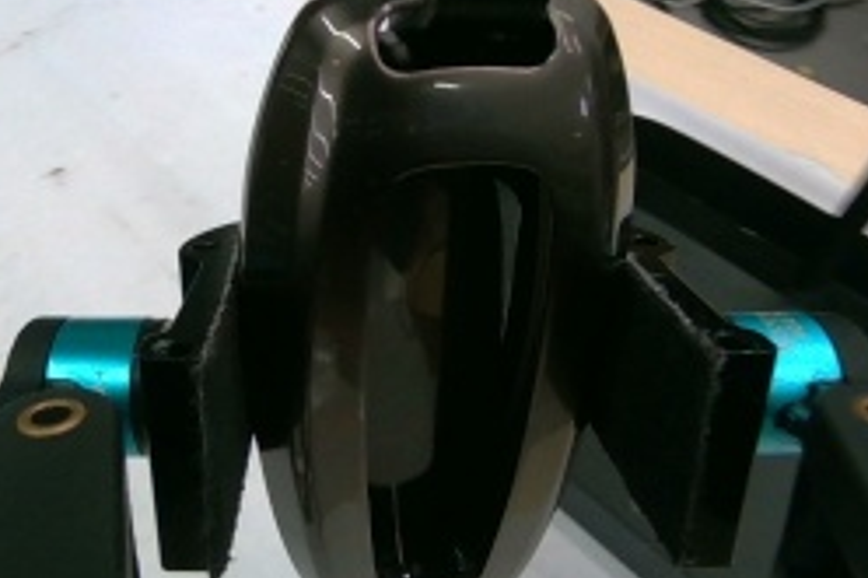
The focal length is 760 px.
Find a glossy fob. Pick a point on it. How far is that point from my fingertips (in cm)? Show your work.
Where the fingertips would meet: pixel (398, 295), depth ≈ 11.2 cm
Glossy fob: pixel (439, 166), depth ≈ 7.9 cm
Ahead = object depth - fingertip depth = 7.9 - 11.2 = -3.3 cm
Right of the fingertips ≈ 0.2 cm
Down from the fingertips ≈ -1.5 cm
Total distance = √(ahead² + right² + down²) = √((-3.3)² + 0.2² + (-1.5)²) = 3.6 cm
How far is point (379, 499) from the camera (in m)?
0.097
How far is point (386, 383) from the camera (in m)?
0.090
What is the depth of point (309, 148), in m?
0.078
